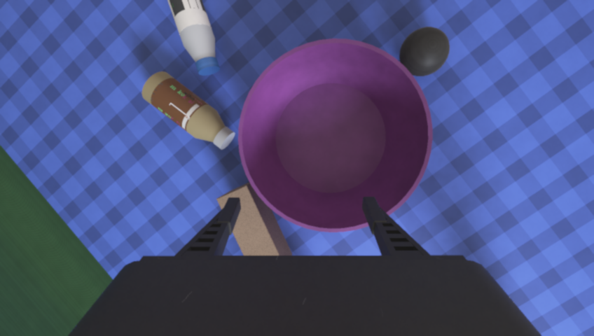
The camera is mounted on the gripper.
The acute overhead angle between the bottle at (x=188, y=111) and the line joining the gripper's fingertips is 37°.
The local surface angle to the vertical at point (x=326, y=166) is 90°.
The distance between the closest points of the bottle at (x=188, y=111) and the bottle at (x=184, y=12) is 2.6 cm.
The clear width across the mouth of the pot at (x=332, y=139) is 20.5 cm.
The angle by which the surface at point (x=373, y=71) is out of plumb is 15°.
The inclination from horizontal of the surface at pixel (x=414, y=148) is 79°.
